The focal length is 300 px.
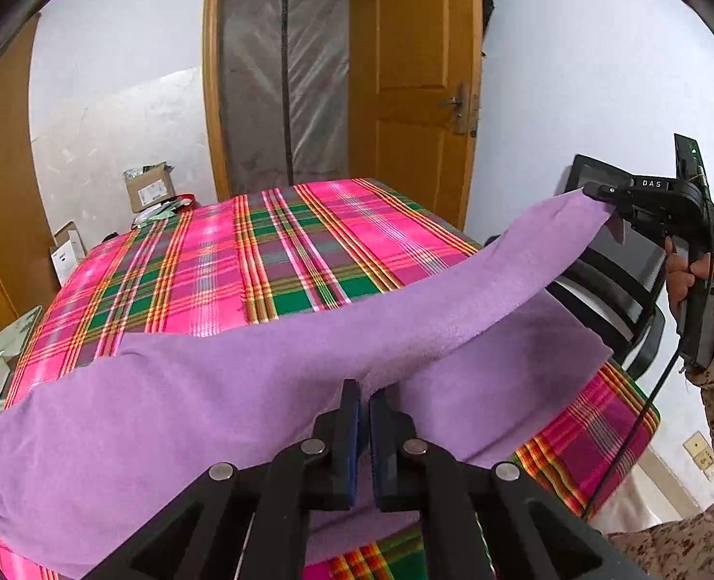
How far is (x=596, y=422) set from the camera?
167 millimetres

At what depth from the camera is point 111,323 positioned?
285 millimetres

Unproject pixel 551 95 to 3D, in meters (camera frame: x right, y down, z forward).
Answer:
(0.641, -0.673, 0.671)

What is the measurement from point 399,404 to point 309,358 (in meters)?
0.072

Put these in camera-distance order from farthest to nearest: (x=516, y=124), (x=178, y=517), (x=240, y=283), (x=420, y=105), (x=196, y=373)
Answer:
1. (x=420, y=105)
2. (x=516, y=124)
3. (x=240, y=283)
4. (x=196, y=373)
5. (x=178, y=517)

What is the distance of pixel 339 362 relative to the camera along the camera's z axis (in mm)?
203

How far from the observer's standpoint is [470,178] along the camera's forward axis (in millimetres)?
920

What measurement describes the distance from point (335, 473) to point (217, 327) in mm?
251

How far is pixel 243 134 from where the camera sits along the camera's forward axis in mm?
1414

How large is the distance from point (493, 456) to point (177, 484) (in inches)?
7.96

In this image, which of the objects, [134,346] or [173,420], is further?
[134,346]

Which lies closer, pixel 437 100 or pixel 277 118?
pixel 437 100

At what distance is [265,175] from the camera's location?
5.306 feet

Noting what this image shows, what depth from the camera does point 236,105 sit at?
1.300 metres

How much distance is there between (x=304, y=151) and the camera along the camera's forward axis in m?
1.652

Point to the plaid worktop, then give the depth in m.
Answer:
[271,261], 0.382 m

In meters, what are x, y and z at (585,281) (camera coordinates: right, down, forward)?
(0.766, -0.042, 0.780)

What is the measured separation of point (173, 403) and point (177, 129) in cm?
137.0
